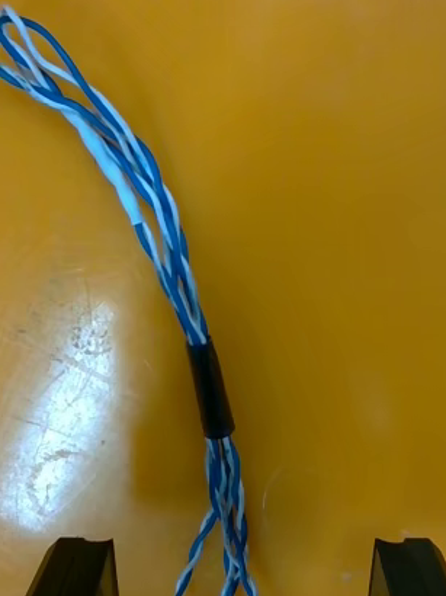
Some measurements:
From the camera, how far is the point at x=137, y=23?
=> It's 97 mm away.
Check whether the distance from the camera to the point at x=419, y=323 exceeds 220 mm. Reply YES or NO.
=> NO
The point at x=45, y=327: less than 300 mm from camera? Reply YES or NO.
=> YES
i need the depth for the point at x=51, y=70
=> It's 93 mm away.
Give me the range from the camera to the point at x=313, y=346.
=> It's 109 mm away.
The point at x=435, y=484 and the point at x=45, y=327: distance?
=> It comes to 83 mm.
